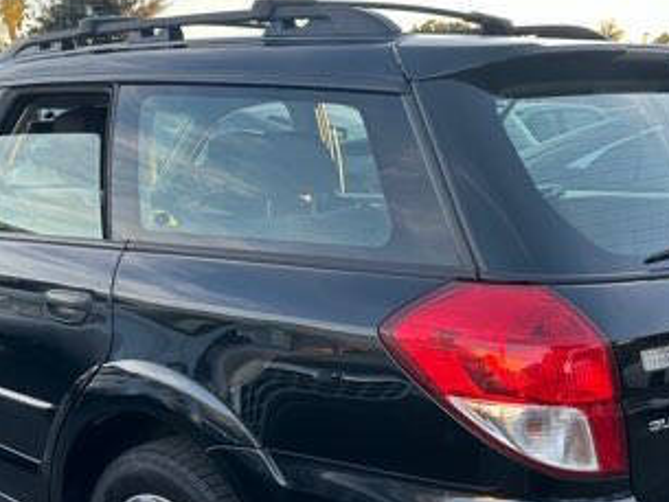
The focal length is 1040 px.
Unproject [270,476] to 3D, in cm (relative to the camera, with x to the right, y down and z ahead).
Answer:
(-14, 49, 224)

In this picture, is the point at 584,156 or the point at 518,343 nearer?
the point at 518,343

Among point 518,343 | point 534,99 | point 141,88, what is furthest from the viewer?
point 141,88

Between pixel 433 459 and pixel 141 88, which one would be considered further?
pixel 141 88

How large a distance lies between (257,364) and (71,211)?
98cm

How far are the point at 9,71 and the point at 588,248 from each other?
211 cm

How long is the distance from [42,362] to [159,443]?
0.51m

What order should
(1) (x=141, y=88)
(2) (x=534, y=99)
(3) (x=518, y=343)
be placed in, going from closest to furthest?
(3) (x=518, y=343)
(2) (x=534, y=99)
(1) (x=141, y=88)

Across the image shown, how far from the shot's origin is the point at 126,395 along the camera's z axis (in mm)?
2547

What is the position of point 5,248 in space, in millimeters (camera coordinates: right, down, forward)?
(-976, -6, 3093)

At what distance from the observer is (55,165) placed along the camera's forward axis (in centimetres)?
310

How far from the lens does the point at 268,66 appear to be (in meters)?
2.60

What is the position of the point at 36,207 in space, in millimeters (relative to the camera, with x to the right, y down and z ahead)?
(-889, -130, 3115)

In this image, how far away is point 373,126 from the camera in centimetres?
232

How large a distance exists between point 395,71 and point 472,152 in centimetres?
29

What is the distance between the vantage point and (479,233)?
2095 millimetres

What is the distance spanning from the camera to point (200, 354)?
94.6 inches

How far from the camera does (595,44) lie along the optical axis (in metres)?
2.60

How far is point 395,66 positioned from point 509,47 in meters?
0.30

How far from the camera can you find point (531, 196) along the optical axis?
2.15 metres

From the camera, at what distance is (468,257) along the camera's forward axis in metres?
2.09

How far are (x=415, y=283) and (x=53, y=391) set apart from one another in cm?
121

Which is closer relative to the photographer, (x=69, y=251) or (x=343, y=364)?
(x=343, y=364)
